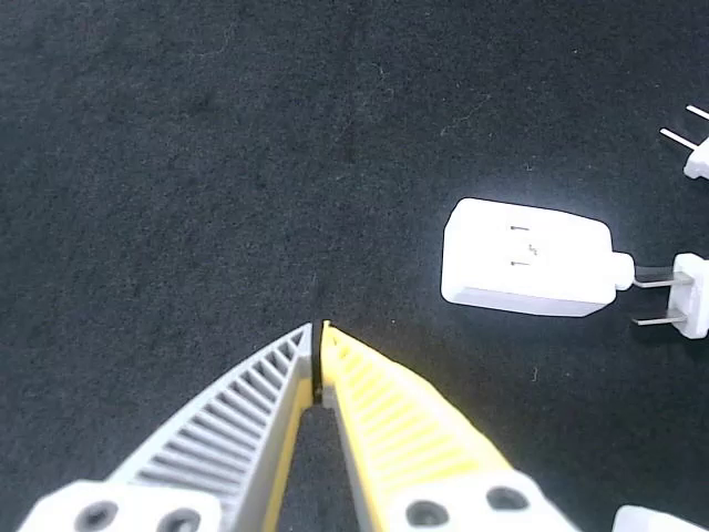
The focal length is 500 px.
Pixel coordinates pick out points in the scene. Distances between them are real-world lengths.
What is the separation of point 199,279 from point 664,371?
0.499 feet

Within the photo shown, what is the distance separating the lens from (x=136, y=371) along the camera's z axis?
0.166 m

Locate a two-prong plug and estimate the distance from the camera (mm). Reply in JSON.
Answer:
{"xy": [692, 293], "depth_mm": 149}

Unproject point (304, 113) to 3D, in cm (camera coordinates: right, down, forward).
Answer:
(-1.5, -5.8, 20.0)

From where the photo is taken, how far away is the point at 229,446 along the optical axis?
0.087m

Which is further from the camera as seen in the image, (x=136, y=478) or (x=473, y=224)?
(x=473, y=224)

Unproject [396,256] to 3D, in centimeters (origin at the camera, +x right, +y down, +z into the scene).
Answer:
(1.9, -0.1, 17.4)

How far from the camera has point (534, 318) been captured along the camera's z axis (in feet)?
0.534

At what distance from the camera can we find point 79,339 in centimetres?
17.2

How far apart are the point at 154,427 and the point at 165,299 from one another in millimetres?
42

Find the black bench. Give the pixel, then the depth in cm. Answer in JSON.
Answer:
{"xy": [167, 133], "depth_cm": 20.1}

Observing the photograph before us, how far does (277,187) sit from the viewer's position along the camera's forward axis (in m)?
0.188

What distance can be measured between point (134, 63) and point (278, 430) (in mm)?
183

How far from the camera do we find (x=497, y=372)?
0.157 meters

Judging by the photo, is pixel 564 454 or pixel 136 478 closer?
pixel 136 478

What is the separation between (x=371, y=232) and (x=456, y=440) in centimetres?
10.1

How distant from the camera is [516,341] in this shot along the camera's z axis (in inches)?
6.32

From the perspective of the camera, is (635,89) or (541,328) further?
(635,89)

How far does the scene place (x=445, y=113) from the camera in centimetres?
19.5

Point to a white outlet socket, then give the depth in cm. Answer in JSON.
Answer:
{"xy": [526, 258], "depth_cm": 15.0}
